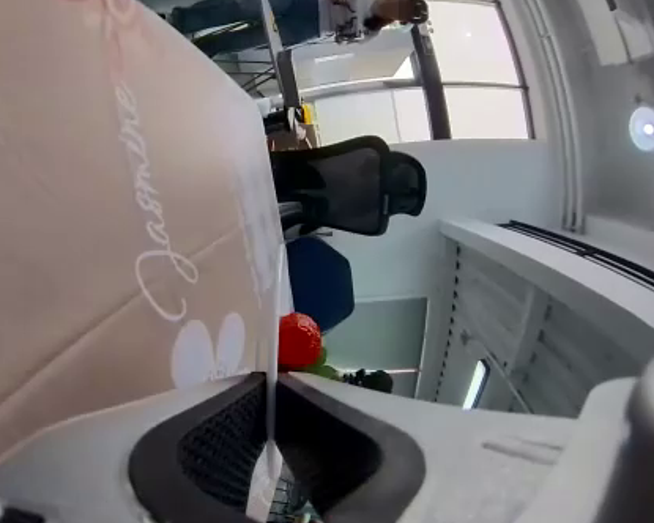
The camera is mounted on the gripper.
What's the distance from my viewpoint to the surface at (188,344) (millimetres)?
158 mm
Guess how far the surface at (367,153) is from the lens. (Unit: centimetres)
83.7 cm
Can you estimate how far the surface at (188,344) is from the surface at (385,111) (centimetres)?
428.1 cm
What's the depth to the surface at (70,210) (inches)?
2.7 in
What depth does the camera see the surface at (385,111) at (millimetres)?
3492 mm
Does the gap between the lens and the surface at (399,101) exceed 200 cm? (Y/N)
Y
